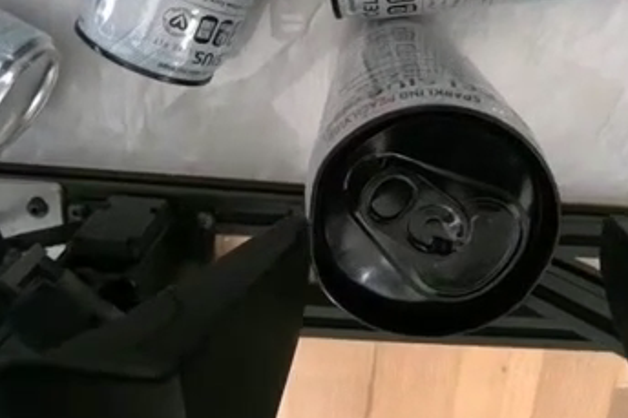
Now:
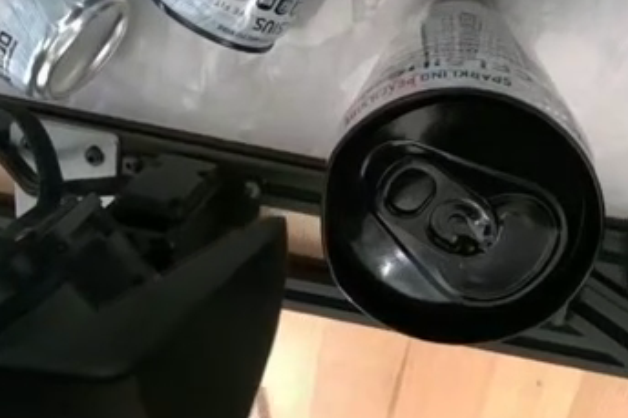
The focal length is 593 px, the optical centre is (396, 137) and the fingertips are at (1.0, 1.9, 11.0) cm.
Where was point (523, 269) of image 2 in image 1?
[490, 264]
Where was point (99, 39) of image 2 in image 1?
[31, 89]
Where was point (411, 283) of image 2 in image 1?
[391, 286]
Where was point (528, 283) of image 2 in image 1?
[496, 276]
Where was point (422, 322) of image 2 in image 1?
[401, 320]
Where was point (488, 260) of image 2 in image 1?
[460, 258]
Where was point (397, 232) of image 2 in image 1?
[379, 239]
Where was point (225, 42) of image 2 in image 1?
[165, 79]
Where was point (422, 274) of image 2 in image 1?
[401, 276]
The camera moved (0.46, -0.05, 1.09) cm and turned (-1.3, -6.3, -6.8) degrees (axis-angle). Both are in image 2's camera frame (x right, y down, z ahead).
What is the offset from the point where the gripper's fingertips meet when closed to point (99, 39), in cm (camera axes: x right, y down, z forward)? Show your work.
Same point in image 1: (31, 89)
Lens distortion: small
Corrected for the turn = (31, 89) rotated by (1.3, 6.3, 6.8) degrees = (123, 42)
Parallax in x = 123 − 99 = 24 px
Pixels from centre = 123 − 396 = -273 px
Depth = (focal length × move right − pixels from centre × move ahead) / parallax = (593 × 0.46 − (-273) × 1.09) / 24 = (272.78 − (-297.57)) / 24 = 570.35 / 24 = 23.8 cm
Right of the camera = (x − centre x) × depth / focal length = (99 − 396) × 23.8 / 593 = -11.9 cm
Down from the camera = (y − centre y) × depth / focal length = (39 − 137) × 23.8 / 593 = -3.9 cm
From the fingertips = (right, down, depth) − fingertips = (-11.9, -3.9, 23.8) − (1.0, 1.9, 11.0) = (-12.9, -5.8, 12.8) cm
Is that point where the fingertips would close? no
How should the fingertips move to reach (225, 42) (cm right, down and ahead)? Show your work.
Same point in image 1: (165, 79)
Lens distortion: small
Corrected for the turn = (165, 79) rotated by (1.3, 6.3, 6.8) degrees = (245, 45)
Parallax in x = 245 − 225 = 20 px
Pixels from centre = 245 − 396 = -151 px
Depth = (focal length × move right − pixels from centre × move ahead) / parallax = (593 × 0.46 − (-151) × 1.09) / 20 = (272.78 − (-164.59)) / 20 = 437.37 / 20 = 21.9 cm
Right of the camera = (x − centre x) × depth / focal length = (225 − 396) × 21.9 / 593 = -6.3 cm
Down from the camera = (y − centre y) × depth / focal length = (42 − 137) × 21.9 / 593 = -3.5 cm
From the fingertips = (right, down, depth) − fingertips = (-6.3, -3.5, 21.9) − (1.0, 1.9, 11.0) = (-7.3, -5.4, 10.9) cm
Is that point where the fingertips would close? no
